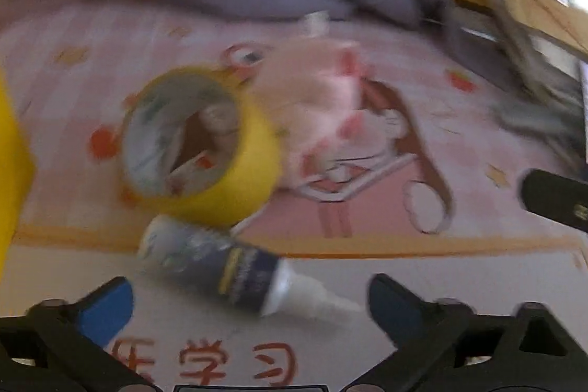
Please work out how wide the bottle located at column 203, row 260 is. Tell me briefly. The physical width of the bottle located at column 203, row 260 comes out to 1.2 inches.
